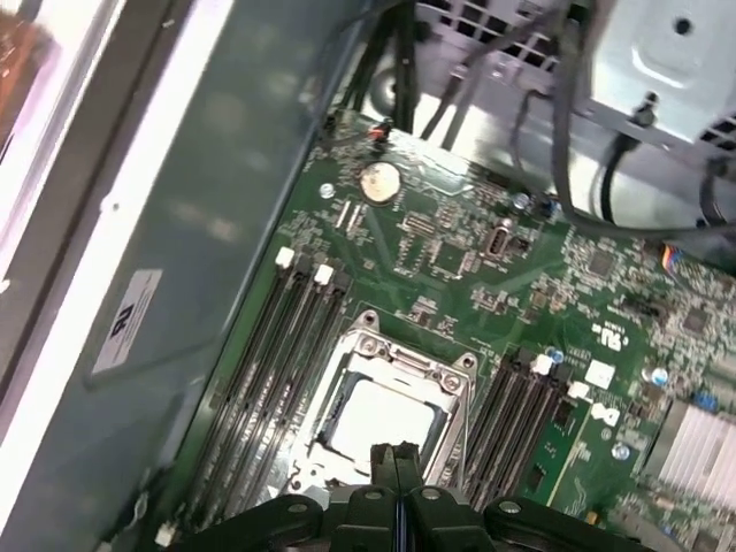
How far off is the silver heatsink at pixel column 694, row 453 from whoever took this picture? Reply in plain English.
From the viewpoint of this photo, the silver heatsink at pixel column 694, row 453 is 22.9 centimetres away.

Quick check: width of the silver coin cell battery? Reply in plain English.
The width of the silver coin cell battery is 2.0 centimetres.

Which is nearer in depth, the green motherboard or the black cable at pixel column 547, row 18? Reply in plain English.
For the green motherboard versus the black cable at pixel column 547, row 18, closer to the camera is the black cable.

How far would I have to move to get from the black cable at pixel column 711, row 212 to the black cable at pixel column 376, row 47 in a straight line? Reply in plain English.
The black cable at pixel column 376, row 47 lies at a distance from the black cable at pixel column 711, row 212 of about 19.5 centimetres.

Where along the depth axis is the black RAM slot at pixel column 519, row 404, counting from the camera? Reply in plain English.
Along the camera's viewing axis, the black RAM slot at pixel column 519, row 404 is 23.4 centimetres out.

